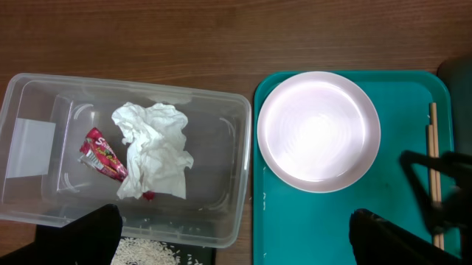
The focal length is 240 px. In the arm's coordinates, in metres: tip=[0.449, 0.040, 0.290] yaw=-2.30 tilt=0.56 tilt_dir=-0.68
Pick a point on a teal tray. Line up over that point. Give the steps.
Teal tray: pixel (302, 218)
Where the gripper would land: (240, 177)
Error right in the picture: about 0.098 m
Error up in the picture: about -0.069 m
Picture right, in the arm's axes = (cos(yaw), sin(yaw)) = (cos(-2.30), sin(-2.30)) = (-0.666, -0.746)
Picture up, in the arm's axes = (-sin(yaw), cos(yaw)) = (0.746, -0.666)
Move = error right * picture right + error up * picture up = 0.098 * (-0.666, -0.746) + (-0.069) * (0.746, -0.666) = (-0.117, -0.027) m
New position = tip + move = (0.449, 0.040) + (-0.117, -0.027) = (0.332, 0.013) m
Distance to move = sqrt((-0.117)^2 + (-0.027)^2) = 0.120 m
Lined up already (within 0.02 m)? 0.120 >= 0.02, so no
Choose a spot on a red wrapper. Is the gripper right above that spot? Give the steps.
Red wrapper: pixel (99, 158)
Where the gripper would land: (240, 177)
Error right in the picture: about -0.209 m
Error up in the picture: about 0.019 m
Picture right, in the arm's axes = (cos(yaw), sin(yaw)) = (cos(-2.30), sin(-2.30)) = (-0.666, -0.746)
Picture up, in the arm's axes = (-sin(yaw), cos(yaw)) = (0.746, -0.666)
Move = error right * picture right + error up * picture up = -0.209 * (-0.666, -0.746) + 0.019 * (0.746, -0.666) = (0.153, 0.143) m
New position = tip + move = (0.449, 0.040) + (0.153, 0.143) = (0.602, 0.183) m
Distance to move = sqrt(0.153^2 + 0.143^2) = 0.209 m
Lined up (within 0.02 m)? 0.209 >= 0.02, so no
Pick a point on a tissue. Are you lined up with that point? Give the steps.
Tissue: pixel (151, 125)
Where the gripper would land: (240, 177)
Error right in the picture: about -0.130 m
Error up in the picture: about 0.069 m
Picture right, in the arm's axes = (cos(yaw), sin(yaw)) = (cos(-2.30), sin(-2.30)) = (-0.666, -0.746)
Picture up, in the arm's axes = (-sin(yaw), cos(yaw)) = (0.746, -0.666)
Move = error right * picture right + error up * picture up = -0.130 * (-0.666, -0.746) + 0.069 * (0.746, -0.666) = (0.138, 0.051) m
New position = tip + move = (0.449, 0.040) + (0.138, 0.051) = (0.587, 0.091) m
Distance to move = sqrt(0.138^2 + 0.051^2) = 0.147 m
Lined up (within 0.02 m)? 0.147 >= 0.02, so no
